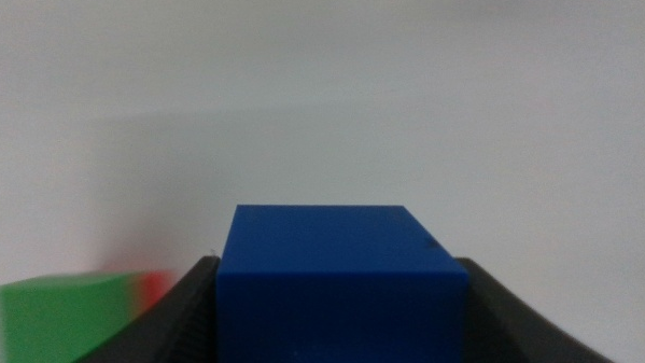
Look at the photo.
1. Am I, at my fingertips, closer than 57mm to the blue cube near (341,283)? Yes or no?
Yes
